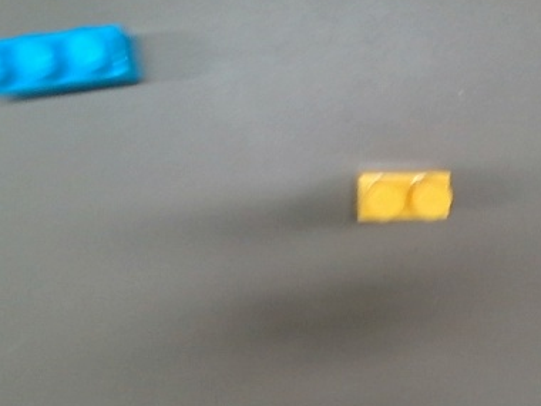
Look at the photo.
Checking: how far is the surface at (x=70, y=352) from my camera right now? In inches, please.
17 in

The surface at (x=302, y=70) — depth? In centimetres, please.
40 cm

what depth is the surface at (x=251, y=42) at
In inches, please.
16 in

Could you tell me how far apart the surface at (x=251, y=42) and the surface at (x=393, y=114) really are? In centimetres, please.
11 cm

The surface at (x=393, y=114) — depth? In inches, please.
16 in

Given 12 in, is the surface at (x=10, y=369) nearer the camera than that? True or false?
false

